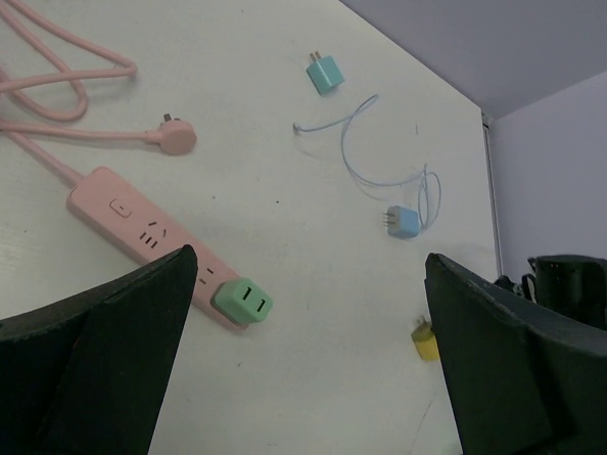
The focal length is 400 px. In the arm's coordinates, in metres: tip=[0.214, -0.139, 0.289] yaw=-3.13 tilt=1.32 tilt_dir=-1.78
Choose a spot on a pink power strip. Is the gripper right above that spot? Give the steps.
Pink power strip: pixel (103, 199)
Going straight down, the gripper lands at: (110, 313)
Gap right in the picture ≈ -0.030 m
Gap up in the picture ≈ 0.091 m
Picture right, in the arm's axes = (cos(yaw), sin(yaw)) = (cos(-3.13), sin(-3.13)) = (-1.000, -0.012)
Picture up, in the arm's axes = (-sin(yaw), cos(yaw)) = (0.012, -1.000)
Move = gap right * picture right + gap up * picture up = -0.030 * (-1.000, -0.012) + 0.091 * (0.012, -1.000) = (0.031, -0.091) m
Goal = tip + move = (0.214, -0.139) + (0.031, -0.091) = (0.245, -0.230) m
Length of the move = sqrt(0.031^2 + (-0.091)^2) = 0.096 m
Lined up (within 0.02 m)? 0.096 >= 0.02, so no
